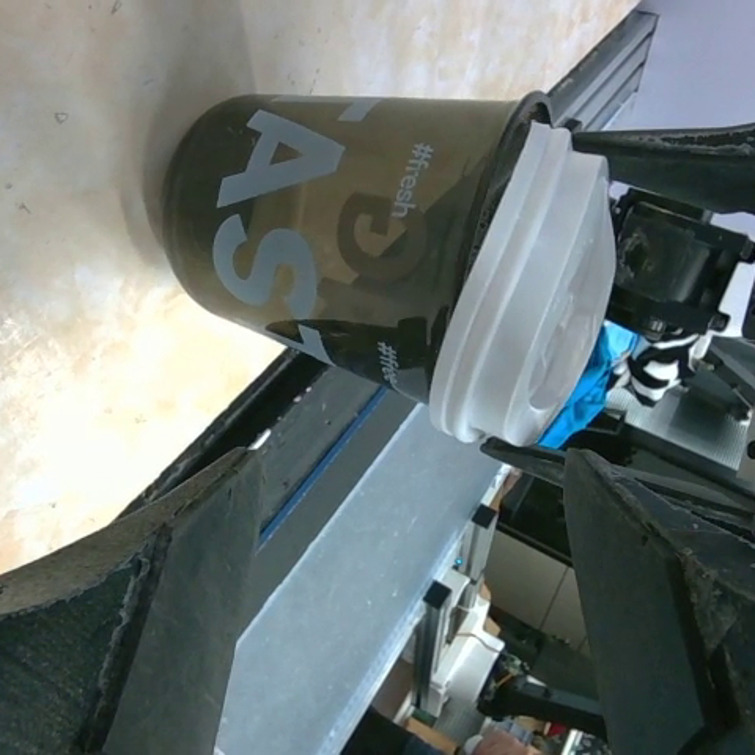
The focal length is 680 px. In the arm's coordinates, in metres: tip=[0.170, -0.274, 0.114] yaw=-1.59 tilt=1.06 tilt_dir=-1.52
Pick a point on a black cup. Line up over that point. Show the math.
Black cup: at (332, 192)
Going straight down, the gripper lands at: (77, 311)
Gap right in the image ≈ 0.034 m
Gap up in the image ≈ 0.038 m
Image right, in the arm's axes = (cos(yaw), sin(yaw)) = (cos(-1.59), sin(-1.59)) = (-0.019, -1.000)
Image up, in the arm's axes = (-sin(yaw), cos(yaw)) = (1.000, -0.019)
Move = gap right · image right + gap up · image up = 0.034 · (-0.019, -1.000) + 0.038 · (1.000, -0.019) = (0.037, -0.035) m
Goal = tip + move = (0.170, -0.274) + (0.037, -0.035) = (0.207, -0.309) m
Distance to move = √(0.037² + (-0.035)²) = 0.051 m
Lined up before the move (within 0.02 m)? 0.051 ≥ 0.02, so no
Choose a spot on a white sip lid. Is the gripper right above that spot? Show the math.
White sip lid: at (530, 305)
Going straight down, the gripper lands at: (77, 311)
Gap right in the image ≈ 0.029 m
Gap up in the image ≈ 0.029 m
Image right, in the arm's axes = (cos(yaw), sin(yaw)) = (cos(-1.59), sin(-1.59)) = (-0.019, -1.000)
Image up, in the arm's axes = (-sin(yaw), cos(yaw)) = (1.000, -0.019)
Move = gap right · image right + gap up · image up = 0.029 · (-0.019, -1.000) + 0.029 · (1.000, -0.019) = (0.028, -0.030) m
Goal = tip + move = (0.170, -0.274) + (0.028, -0.030) = (0.198, -0.304) m
Distance to move = √(0.028² + (-0.030)²) = 0.041 m
Lined up (within 0.02 m)? 0.041 ≥ 0.02, so no
